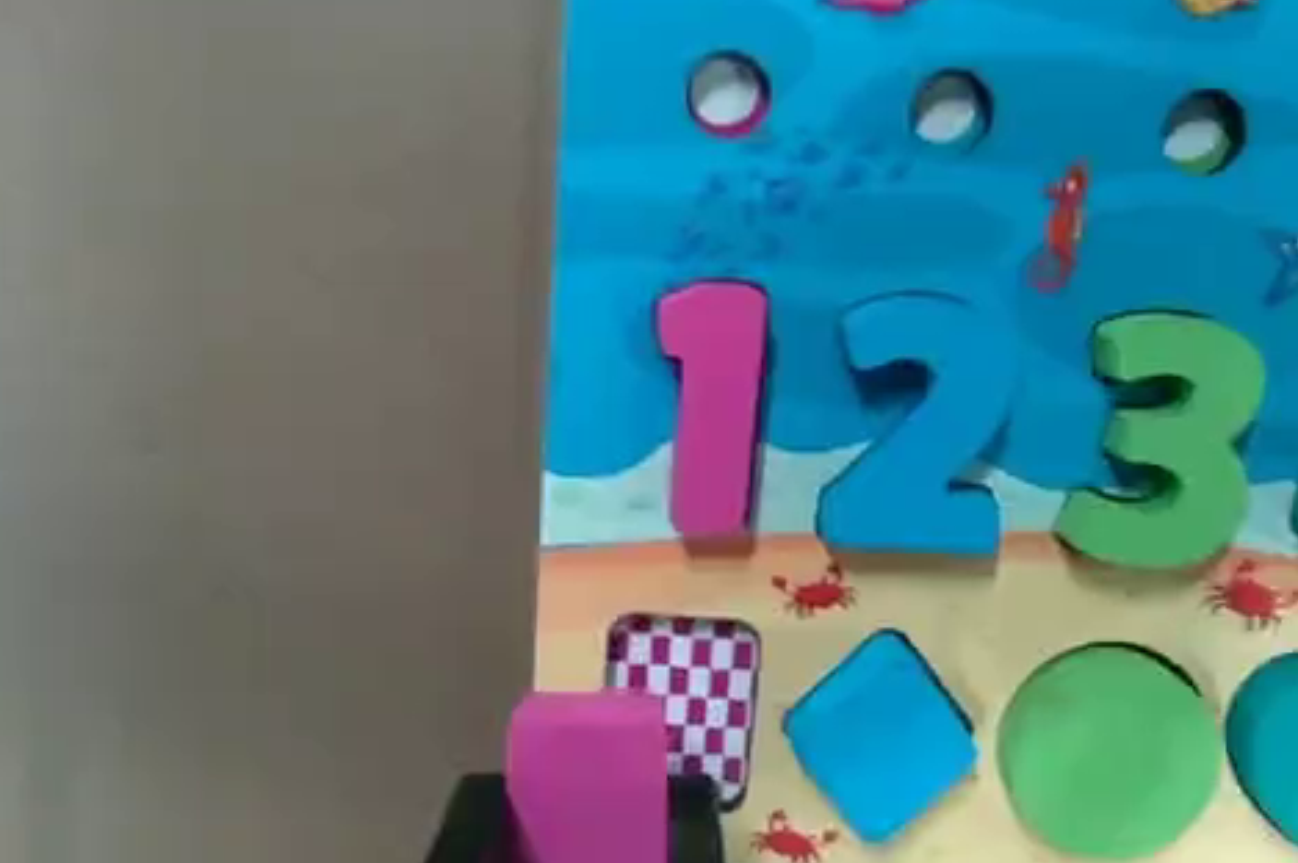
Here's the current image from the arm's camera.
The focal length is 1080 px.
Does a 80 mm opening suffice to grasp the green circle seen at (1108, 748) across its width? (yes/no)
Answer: Yes.
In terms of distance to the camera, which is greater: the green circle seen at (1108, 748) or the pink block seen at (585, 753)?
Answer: green circle
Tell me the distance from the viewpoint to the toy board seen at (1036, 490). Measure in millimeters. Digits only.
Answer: 163
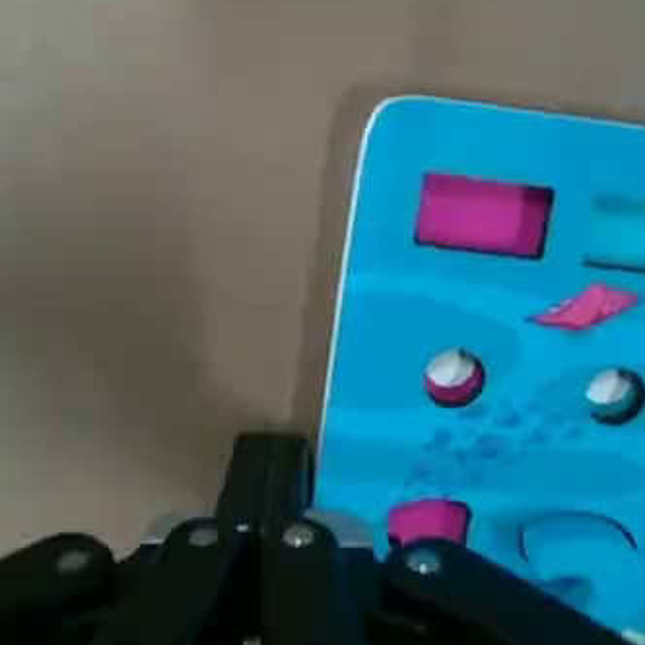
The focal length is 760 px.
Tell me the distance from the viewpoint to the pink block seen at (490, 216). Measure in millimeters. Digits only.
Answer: 141
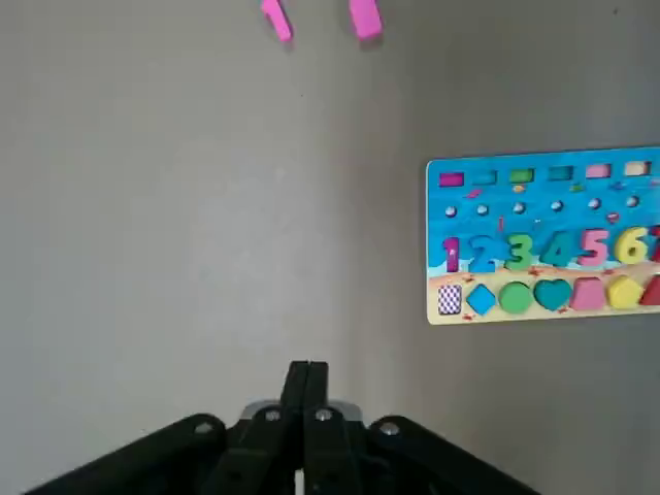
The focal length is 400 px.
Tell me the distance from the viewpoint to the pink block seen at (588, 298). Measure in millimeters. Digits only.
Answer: 428
